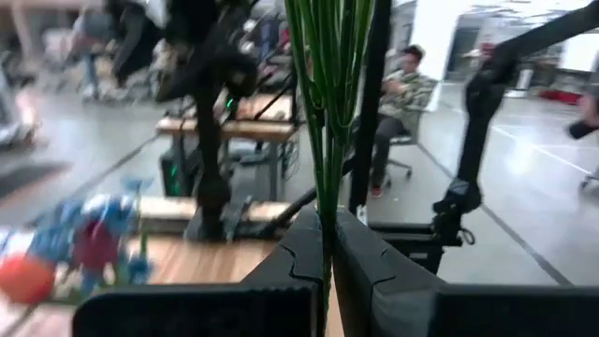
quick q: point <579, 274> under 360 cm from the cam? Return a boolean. true
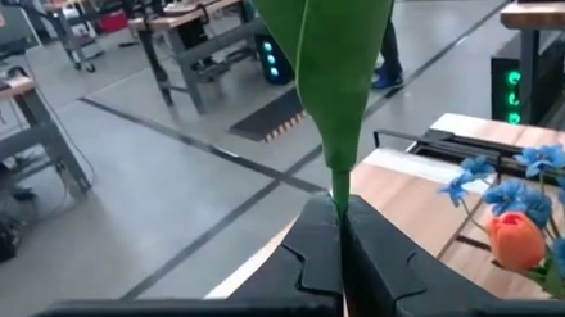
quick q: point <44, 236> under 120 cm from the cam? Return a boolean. false
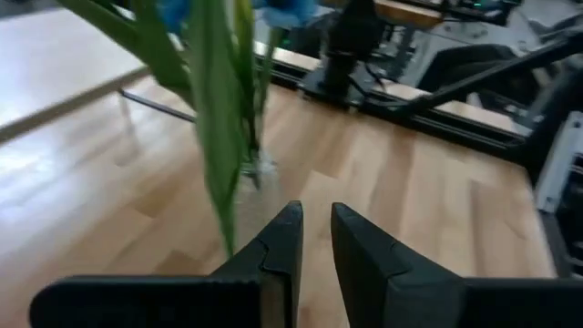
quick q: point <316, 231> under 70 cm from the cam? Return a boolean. true
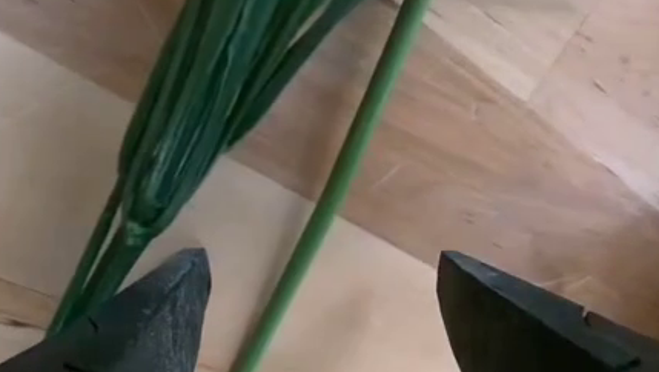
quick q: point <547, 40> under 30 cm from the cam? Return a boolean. true
